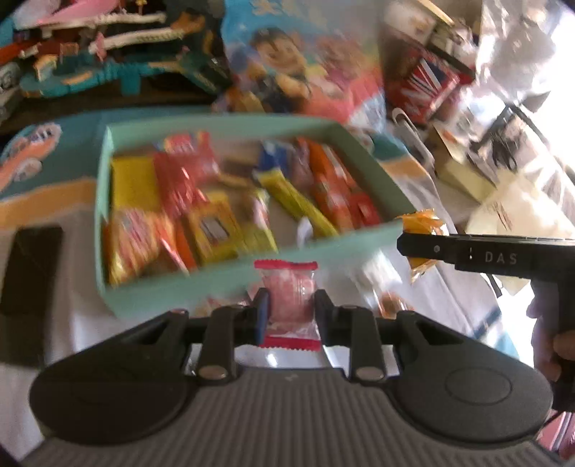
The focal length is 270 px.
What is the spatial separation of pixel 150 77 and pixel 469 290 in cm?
74.2

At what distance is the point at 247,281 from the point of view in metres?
0.247

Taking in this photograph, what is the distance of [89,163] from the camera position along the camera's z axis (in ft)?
0.966

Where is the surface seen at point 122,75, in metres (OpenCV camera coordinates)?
(-0.312, -0.289, 0.362)

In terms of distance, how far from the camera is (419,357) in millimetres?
63

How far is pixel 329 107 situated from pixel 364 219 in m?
0.257

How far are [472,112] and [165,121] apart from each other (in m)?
0.980

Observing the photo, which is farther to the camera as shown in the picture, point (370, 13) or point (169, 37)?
point (370, 13)

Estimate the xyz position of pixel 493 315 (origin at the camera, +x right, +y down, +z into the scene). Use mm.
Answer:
(353, 147, 349)

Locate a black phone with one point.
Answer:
[30, 286]

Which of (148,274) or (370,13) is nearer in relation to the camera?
(148,274)

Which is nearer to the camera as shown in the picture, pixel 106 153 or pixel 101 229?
pixel 101 229

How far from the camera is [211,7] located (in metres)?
0.449

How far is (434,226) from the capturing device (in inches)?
8.03

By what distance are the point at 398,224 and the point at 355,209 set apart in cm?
6.9

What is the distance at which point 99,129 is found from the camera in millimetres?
341

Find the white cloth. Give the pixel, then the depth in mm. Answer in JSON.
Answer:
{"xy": [434, 302], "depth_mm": 329}

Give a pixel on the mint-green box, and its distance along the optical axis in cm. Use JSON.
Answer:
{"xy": [229, 283], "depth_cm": 23.6}

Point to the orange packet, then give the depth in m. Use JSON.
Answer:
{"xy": [422, 225], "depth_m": 0.205}

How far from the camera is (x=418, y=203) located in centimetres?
46.3

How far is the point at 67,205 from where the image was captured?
0.244 metres
